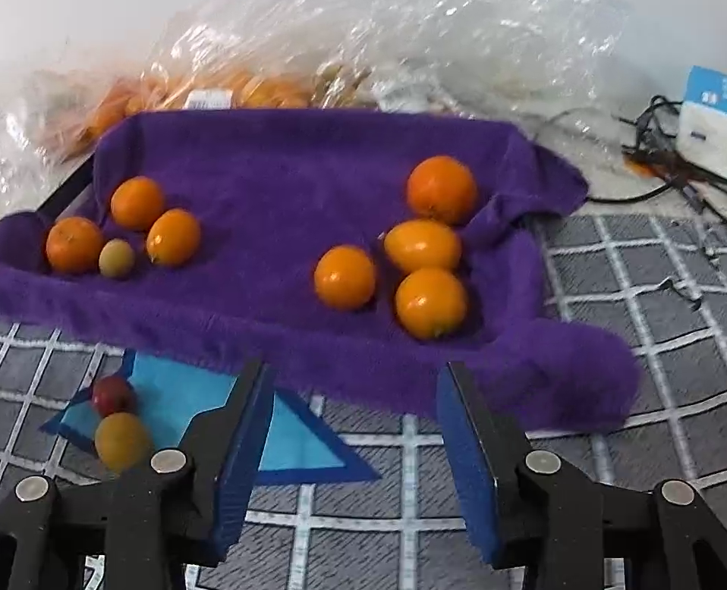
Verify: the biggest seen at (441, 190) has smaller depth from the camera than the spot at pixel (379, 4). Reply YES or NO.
YES

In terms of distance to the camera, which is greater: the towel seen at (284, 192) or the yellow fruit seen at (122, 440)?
The towel is farther.

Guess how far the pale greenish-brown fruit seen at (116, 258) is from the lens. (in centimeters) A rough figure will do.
26 cm or so.

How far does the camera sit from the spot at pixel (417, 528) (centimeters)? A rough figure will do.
17 cm or so.

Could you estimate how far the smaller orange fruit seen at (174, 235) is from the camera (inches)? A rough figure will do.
I'd estimate 10 in.

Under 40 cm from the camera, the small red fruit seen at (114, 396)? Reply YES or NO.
YES

